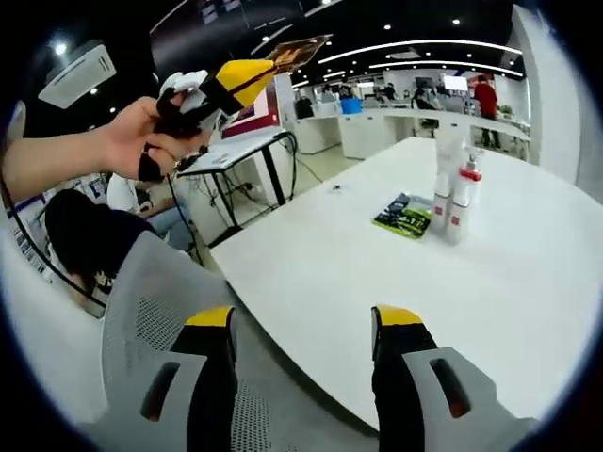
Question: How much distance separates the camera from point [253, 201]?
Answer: 2.32 m

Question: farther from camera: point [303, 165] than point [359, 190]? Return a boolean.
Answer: true

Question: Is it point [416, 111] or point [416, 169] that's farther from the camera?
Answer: point [416, 111]

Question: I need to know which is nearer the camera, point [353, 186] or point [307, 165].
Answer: point [353, 186]

